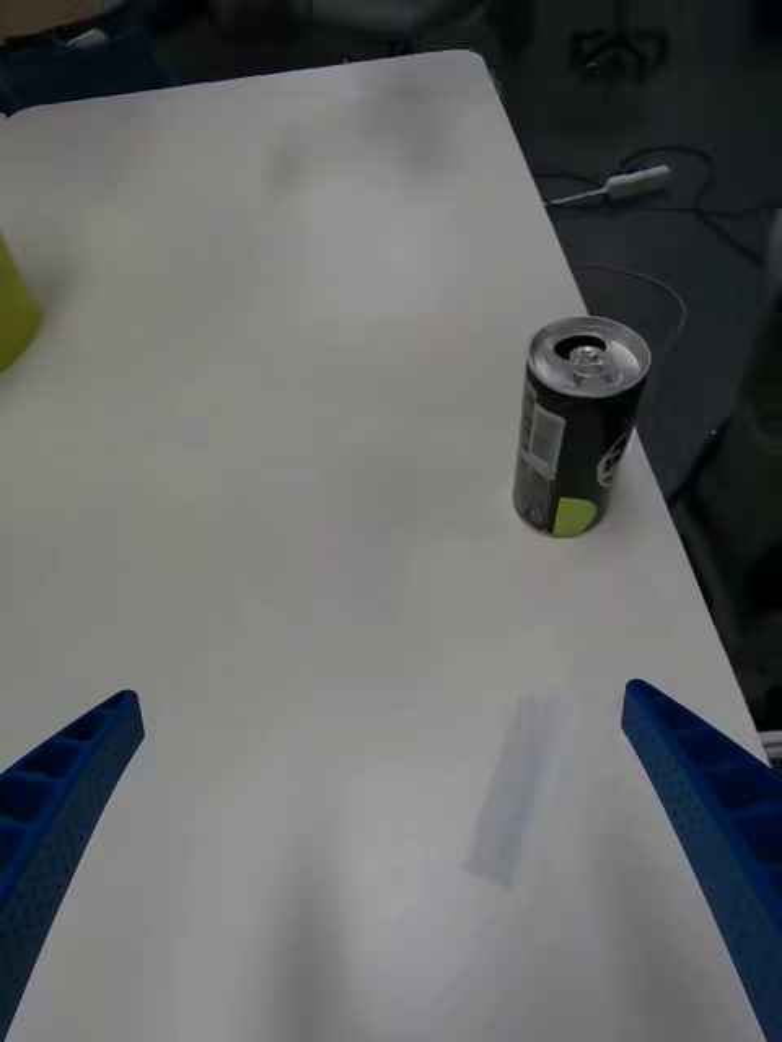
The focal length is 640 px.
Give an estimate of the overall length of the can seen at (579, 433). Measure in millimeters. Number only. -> 112
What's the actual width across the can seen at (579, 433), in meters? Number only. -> 0.050
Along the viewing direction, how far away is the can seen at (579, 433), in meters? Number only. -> 0.281
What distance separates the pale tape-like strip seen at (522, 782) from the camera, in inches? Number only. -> 10.8
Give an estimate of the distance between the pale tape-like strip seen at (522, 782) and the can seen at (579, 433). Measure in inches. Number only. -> 6.0
